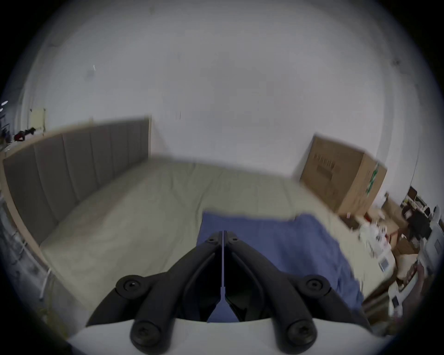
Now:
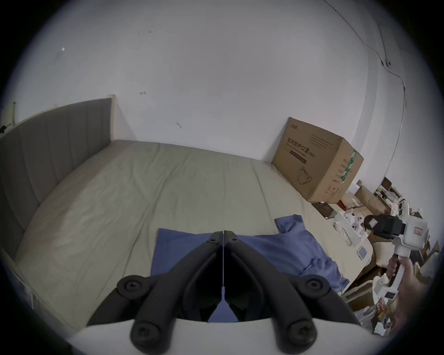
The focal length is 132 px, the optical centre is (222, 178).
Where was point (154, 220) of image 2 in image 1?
[195, 226]
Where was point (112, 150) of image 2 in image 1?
[151, 164]
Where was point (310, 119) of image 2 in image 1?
[334, 132]
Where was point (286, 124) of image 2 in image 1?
[312, 141]
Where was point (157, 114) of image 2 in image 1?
[192, 133]
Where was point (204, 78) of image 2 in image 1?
[234, 99]
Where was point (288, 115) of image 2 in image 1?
[313, 132]
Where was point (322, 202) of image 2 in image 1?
[348, 215]
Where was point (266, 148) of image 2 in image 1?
[295, 164]
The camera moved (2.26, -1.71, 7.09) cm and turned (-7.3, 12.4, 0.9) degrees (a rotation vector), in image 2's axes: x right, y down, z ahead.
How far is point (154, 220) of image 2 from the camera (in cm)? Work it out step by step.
Same point in image 1: (195, 226)
Lens distortion: too large to triangulate
Depth by eye ~ 38.2 cm
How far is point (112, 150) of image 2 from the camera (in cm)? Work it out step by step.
Same point in image 1: (151, 164)
Lens distortion: too large to triangulate
Depth by eye ~ 67.7 cm
